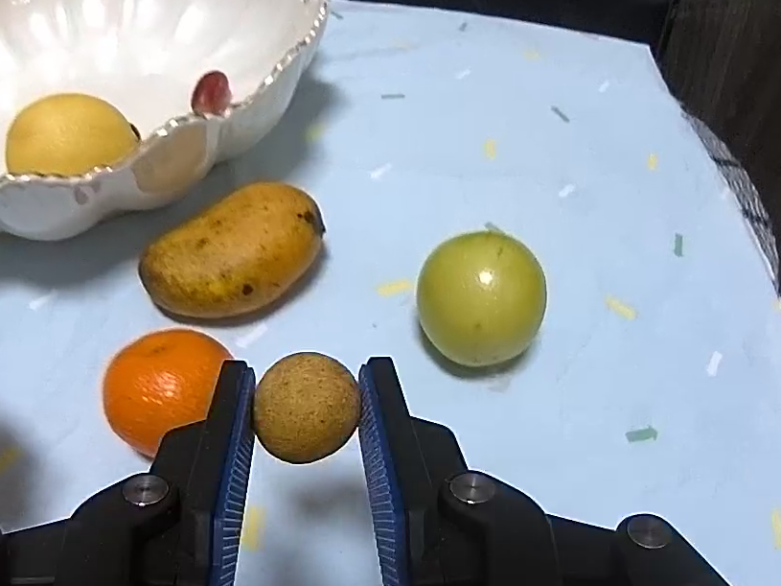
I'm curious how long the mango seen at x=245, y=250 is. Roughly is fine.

7 cm

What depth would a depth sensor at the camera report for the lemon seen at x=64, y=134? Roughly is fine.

24 cm

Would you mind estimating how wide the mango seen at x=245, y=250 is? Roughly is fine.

4 cm

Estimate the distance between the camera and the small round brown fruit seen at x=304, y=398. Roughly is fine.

11 cm

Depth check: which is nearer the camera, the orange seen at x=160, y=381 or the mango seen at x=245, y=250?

The orange

